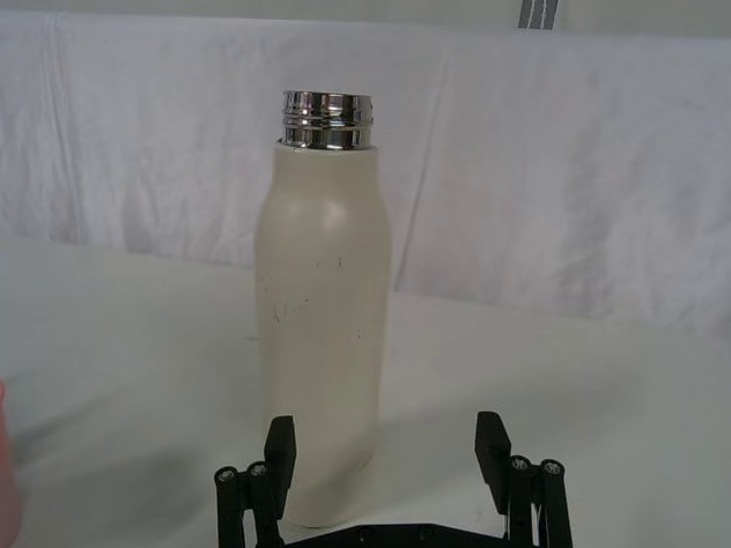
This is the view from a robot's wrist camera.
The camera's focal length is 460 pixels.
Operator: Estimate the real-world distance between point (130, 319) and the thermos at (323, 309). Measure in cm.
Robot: 36.5 centimetres
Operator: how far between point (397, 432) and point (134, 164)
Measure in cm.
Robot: 55.4 centimetres
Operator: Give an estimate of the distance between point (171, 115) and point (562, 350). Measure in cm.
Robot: 57.4 centimetres
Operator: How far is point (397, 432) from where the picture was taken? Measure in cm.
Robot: 33.3 centimetres
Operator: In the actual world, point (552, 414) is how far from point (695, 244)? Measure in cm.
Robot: 33.5 centimetres
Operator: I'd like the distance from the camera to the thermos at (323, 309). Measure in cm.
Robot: 19.7 centimetres
